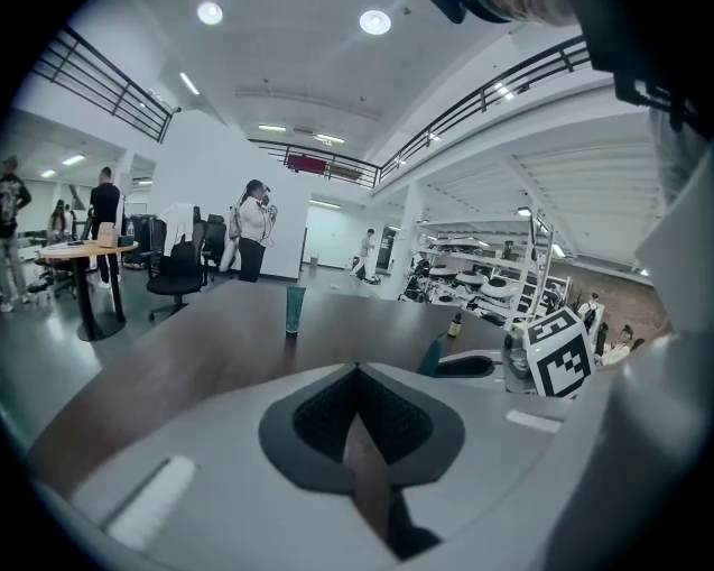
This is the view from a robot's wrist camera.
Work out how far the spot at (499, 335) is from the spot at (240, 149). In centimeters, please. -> About 444.6 cm.
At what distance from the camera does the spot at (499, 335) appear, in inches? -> Depth: 21.5 in.
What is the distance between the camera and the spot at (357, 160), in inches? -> The camera is 175.6 in from the spot at (357, 160).
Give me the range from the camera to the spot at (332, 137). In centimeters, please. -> Close to 572.0 cm.
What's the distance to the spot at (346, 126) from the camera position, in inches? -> Estimated at 201.7 in.
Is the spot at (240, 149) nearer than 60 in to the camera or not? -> No.
